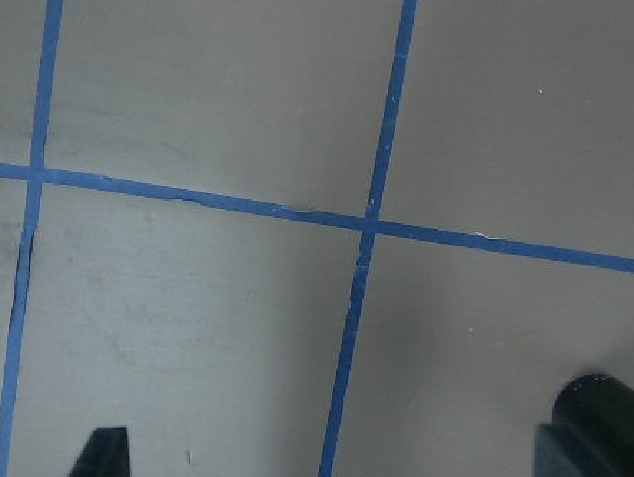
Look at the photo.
How far is point (158, 397) from where the picture was taken? Report lengths in cm. Leave out the unit.
49.3

How far is point (348, 55) from where the picture was taken? Report lengths in cm. Leave out the unit.
45.9

How far is point (600, 394) from where the picture was taken? Report lengths in cm. Leave out the unit.
48.3

How far is point (115, 2) from where the picture was taken? Report lengths in cm. Leave out the unit.
44.0

How far is point (251, 205) from where the picture was taken? Report lengths in cm. Leave out the unit.
47.2

How far is point (445, 60) from where the picture was taken? Report lengths in cm. Leave out the unit.
46.5

Between point (158, 397) and point (348, 55), how far is it? Report lengths in cm. Leave out the unit.
28.5

